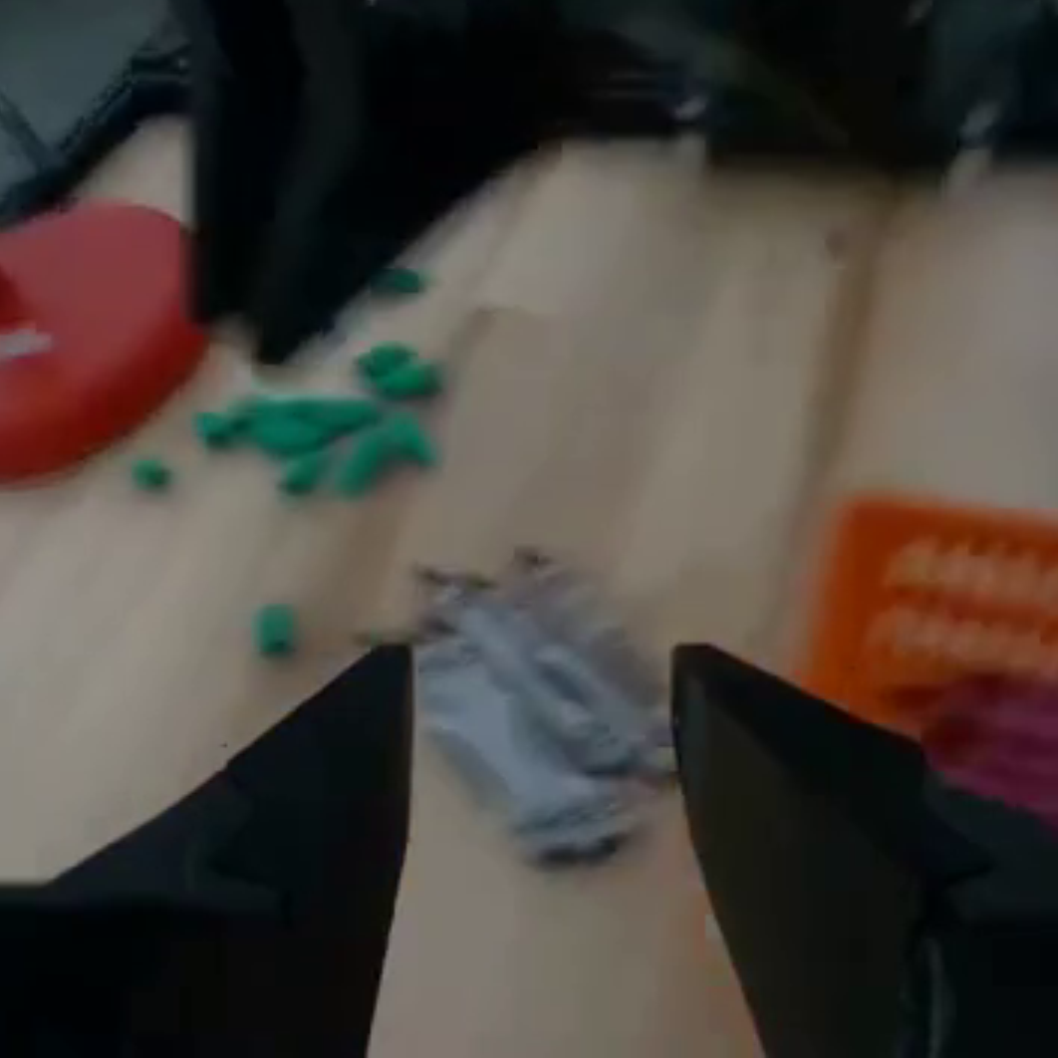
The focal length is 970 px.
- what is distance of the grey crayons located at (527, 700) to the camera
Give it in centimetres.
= 27.2
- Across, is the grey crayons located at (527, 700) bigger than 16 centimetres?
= no
